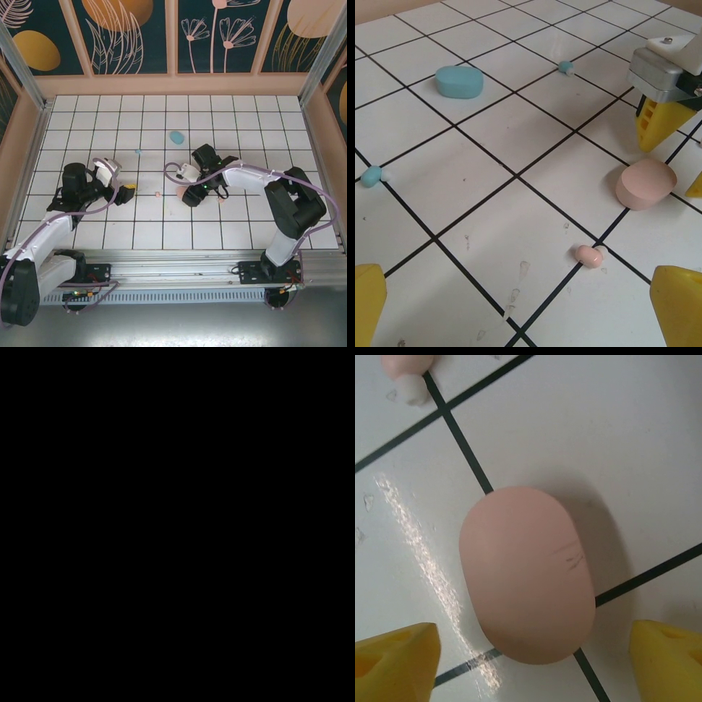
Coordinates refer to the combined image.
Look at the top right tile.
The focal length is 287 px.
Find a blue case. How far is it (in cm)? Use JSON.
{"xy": [458, 81], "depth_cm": 34.6}
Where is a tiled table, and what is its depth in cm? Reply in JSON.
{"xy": [464, 166], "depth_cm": 29.2}
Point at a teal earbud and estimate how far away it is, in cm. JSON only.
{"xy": [372, 176], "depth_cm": 26.2}
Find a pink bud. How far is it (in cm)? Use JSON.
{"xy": [588, 255], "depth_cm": 22.6}
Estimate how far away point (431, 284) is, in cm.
21.6
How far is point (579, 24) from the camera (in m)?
0.526
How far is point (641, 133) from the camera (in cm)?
29.0
